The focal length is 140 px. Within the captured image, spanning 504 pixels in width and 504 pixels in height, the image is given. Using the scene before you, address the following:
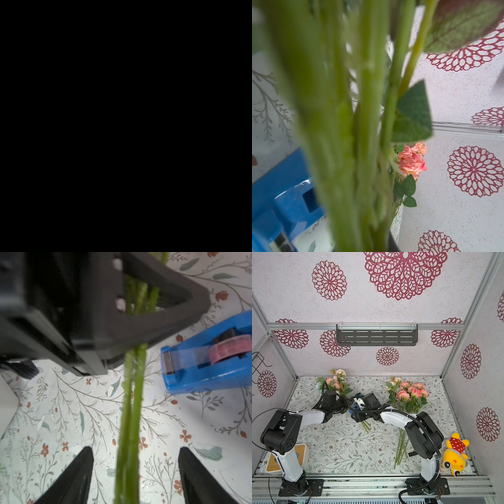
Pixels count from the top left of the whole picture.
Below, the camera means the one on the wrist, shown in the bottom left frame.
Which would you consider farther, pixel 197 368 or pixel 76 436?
pixel 76 436

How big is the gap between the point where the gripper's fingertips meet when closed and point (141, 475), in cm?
10.4

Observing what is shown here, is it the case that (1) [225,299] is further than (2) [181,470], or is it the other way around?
(1) [225,299]

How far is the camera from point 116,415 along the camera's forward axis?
20.9 cm

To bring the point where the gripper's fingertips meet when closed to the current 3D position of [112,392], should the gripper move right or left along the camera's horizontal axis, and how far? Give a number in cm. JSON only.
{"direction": "left", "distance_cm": 2.8}

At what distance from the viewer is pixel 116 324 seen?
64mm

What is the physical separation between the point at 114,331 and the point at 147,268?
0.05 m

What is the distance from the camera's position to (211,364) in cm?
12.6

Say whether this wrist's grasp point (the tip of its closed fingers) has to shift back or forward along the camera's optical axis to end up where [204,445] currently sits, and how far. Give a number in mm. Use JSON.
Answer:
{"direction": "forward", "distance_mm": 57}

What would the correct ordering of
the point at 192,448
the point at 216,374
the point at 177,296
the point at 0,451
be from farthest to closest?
1. the point at 0,451
2. the point at 192,448
3. the point at 216,374
4. the point at 177,296

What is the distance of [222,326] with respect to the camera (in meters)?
0.13

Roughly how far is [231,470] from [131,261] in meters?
0.19

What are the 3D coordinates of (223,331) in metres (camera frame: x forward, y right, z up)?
(0.125, 0.092, 0.041)

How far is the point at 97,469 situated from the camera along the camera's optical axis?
8.06 inches

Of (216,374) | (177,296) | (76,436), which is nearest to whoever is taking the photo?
(177,296)

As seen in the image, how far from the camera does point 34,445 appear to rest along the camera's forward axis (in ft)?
0.89

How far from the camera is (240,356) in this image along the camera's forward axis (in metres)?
0.12

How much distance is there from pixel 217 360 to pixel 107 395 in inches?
6.17

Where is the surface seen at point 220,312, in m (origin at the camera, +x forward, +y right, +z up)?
(0.174, 0.124, 0.080)

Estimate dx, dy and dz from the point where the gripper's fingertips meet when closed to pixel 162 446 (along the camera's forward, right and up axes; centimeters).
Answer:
(7.6, 3.8, -3.0)

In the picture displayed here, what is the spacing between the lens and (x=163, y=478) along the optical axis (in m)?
0.16

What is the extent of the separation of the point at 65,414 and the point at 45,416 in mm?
49

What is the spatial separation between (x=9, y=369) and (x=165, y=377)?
13.1 cm

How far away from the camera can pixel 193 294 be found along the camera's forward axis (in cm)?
8.6

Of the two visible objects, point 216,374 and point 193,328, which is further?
point 193,328

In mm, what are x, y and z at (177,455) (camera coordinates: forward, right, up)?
(163, 61, -84)

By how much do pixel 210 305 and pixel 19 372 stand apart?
0.13m
